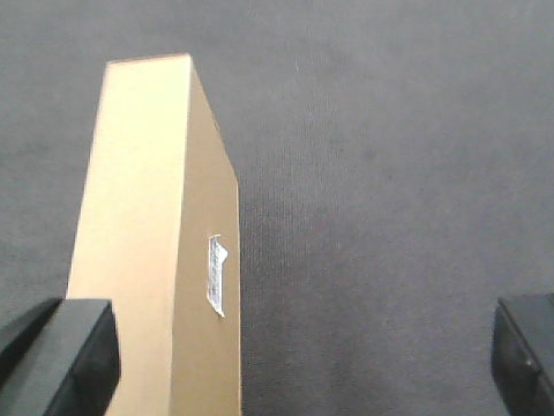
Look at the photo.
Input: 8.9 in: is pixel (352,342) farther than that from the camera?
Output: yes
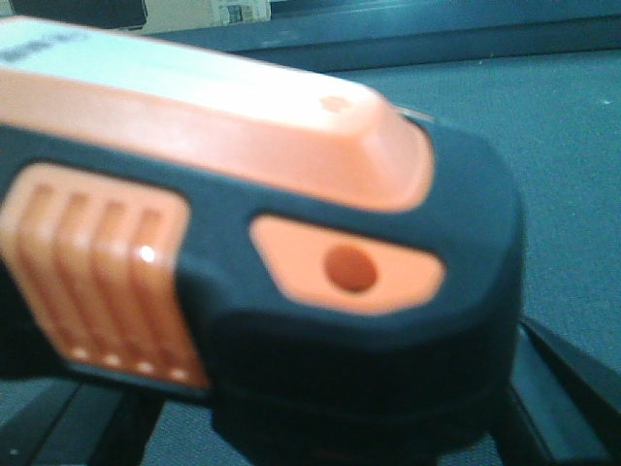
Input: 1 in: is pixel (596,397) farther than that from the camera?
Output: yes
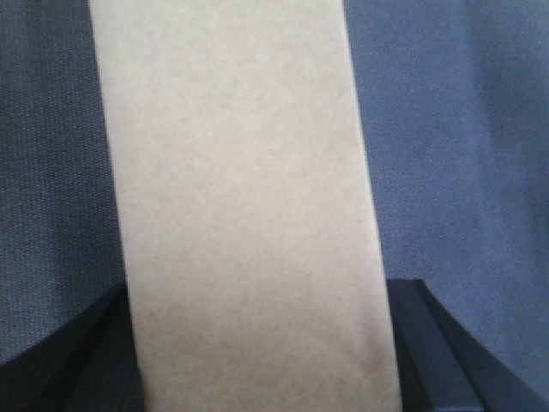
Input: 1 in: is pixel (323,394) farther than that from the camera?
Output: yes
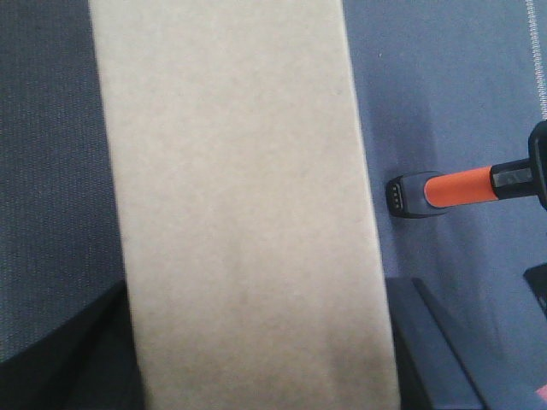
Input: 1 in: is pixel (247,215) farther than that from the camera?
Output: yes
